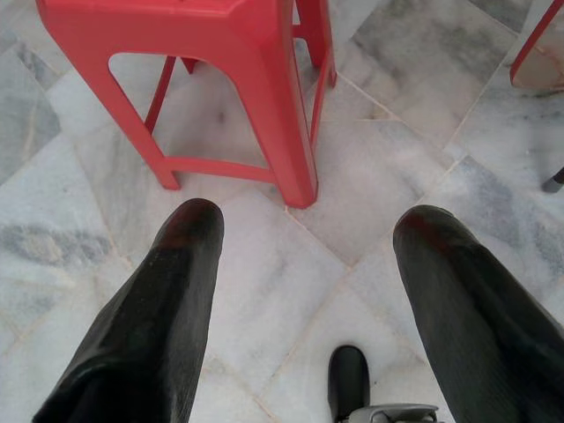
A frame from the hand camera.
Let me know the depth of point (248, 197). Write numbers in words.
=> seventy-three centimetres
Figure out whether point (172, 48) or point (285, 306) is nearer the camera.
=> point (172, 48)
Okay, how far behind point (227, 50) does point (494, 122) sit? Write numbers in words.
=> thirty-eight centimetres
